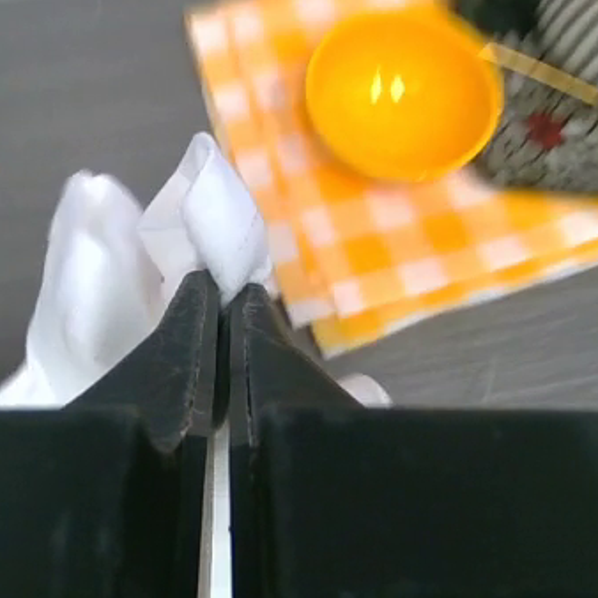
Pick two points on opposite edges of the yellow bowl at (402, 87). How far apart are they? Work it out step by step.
Real span ~ 11.2 cm
Opposite edges: (306, 104), (501, 88)
Span in pixels = sqrt((501 - 306)**2 + (104 - 88)**2) = 196 px
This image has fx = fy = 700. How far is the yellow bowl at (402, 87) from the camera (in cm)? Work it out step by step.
Depth = focal length * real span / span in pixels = 700 * 11.2 / 196 = 40.0 cm
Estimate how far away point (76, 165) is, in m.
0.439
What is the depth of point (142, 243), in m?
0.154
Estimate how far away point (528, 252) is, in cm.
41.0
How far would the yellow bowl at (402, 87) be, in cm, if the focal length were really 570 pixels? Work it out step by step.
Depth = focal length * real span / span in pixels = 570 * 11.2 / 196 = 32.6 cm
